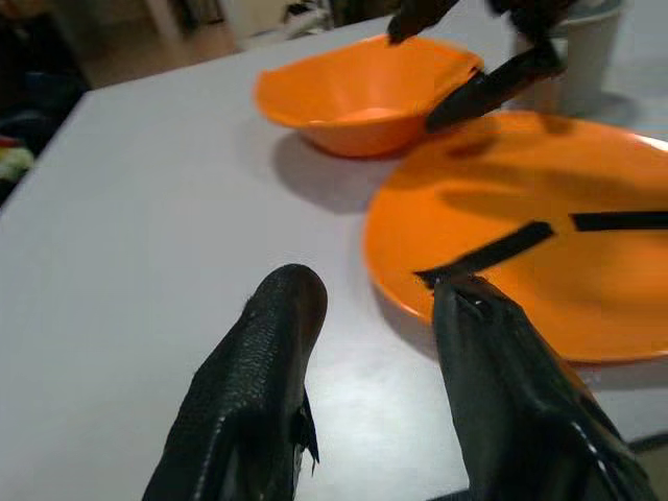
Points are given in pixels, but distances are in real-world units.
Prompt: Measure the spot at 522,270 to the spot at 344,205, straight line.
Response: 14.6 centimetres.

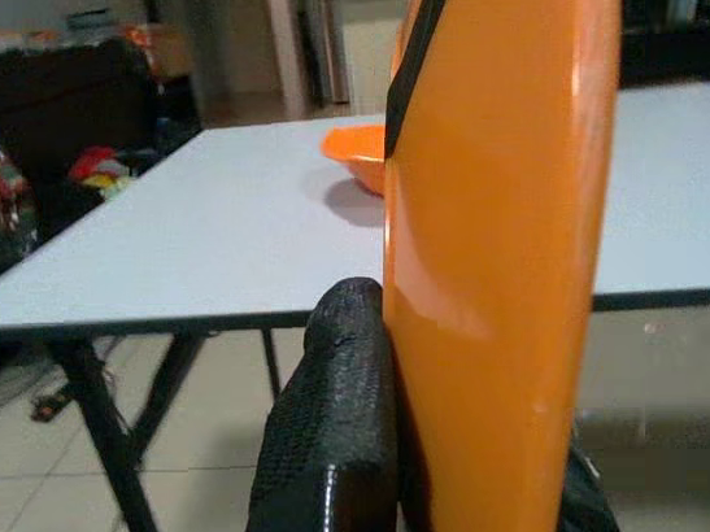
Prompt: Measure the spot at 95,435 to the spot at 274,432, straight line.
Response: 56.4 centimetres.

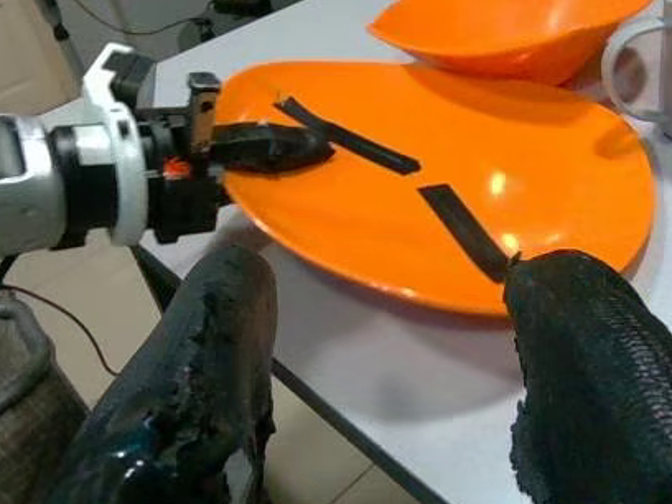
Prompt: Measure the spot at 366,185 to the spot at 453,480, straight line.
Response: 16.9 centimetres.

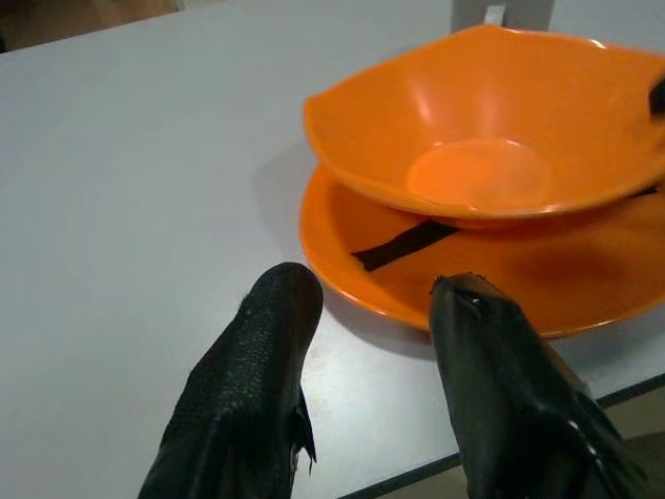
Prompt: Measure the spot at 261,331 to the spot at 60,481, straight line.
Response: 19.2 centimetres.

